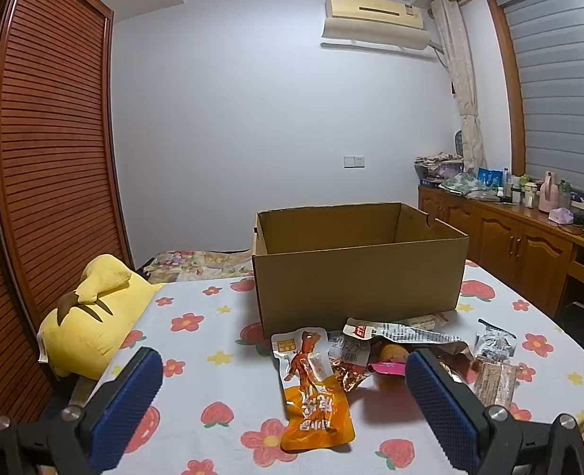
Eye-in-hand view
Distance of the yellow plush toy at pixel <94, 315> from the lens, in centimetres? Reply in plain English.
The depth of the yellow plush toy at pixel <94, 315> is 54.3 centimetres.

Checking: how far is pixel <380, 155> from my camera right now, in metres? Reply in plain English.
The distance between the lens and pixel <380, 155> is 2.241 metres.

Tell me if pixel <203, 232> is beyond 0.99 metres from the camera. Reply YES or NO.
YES

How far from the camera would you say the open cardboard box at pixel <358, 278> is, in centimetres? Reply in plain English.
The open cardboard box at pixel <358, 278> sits 36.0 centimetres from the camera.

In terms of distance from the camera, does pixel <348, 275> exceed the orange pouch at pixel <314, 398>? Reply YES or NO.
YES

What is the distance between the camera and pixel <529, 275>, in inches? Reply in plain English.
From where the picture was taken, pixel <529, 275> is about 45.0 inches away.

